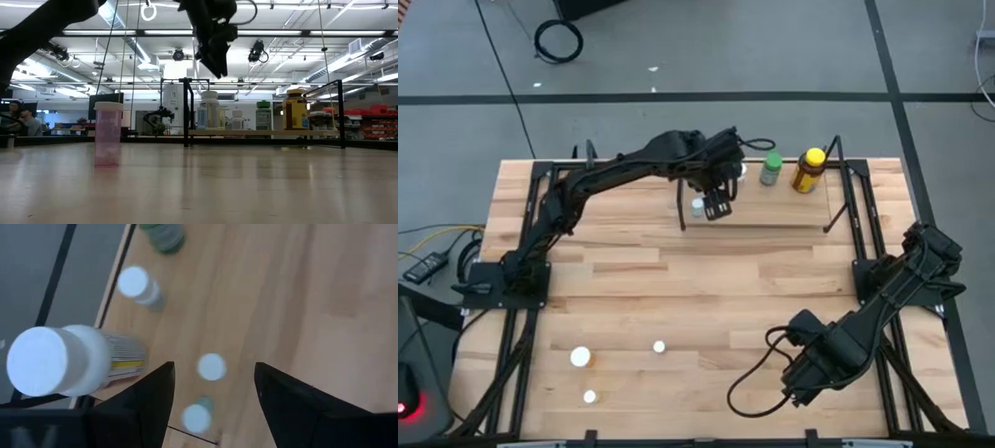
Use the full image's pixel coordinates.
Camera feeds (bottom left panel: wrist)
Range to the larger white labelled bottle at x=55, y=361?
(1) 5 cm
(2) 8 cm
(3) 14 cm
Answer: (3) 14 cm
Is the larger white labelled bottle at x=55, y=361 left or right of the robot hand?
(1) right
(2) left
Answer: (2) left
